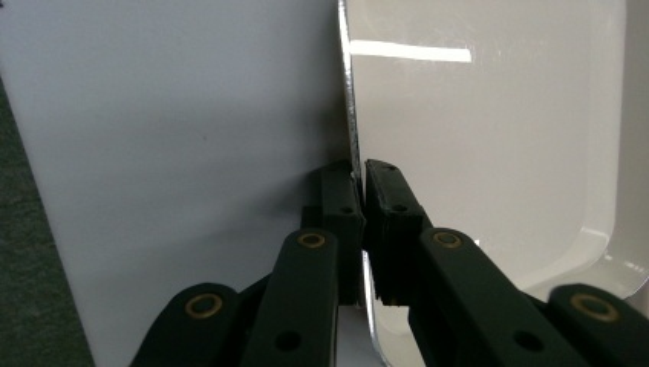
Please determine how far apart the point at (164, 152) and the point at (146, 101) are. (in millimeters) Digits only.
14
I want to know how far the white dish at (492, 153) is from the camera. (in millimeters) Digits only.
128
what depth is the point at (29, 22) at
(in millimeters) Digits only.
78
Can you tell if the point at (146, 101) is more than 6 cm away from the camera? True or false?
true
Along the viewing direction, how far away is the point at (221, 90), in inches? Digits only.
3.7
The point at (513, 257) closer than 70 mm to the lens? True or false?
false
